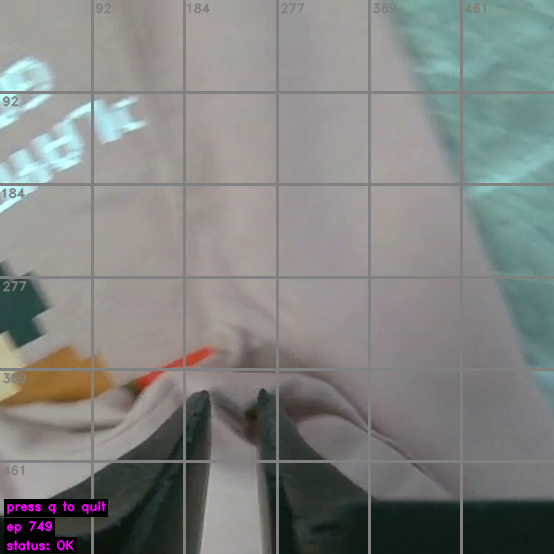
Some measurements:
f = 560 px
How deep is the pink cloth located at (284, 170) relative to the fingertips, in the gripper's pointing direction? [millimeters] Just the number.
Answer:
57
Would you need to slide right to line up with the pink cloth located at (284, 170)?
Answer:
yes
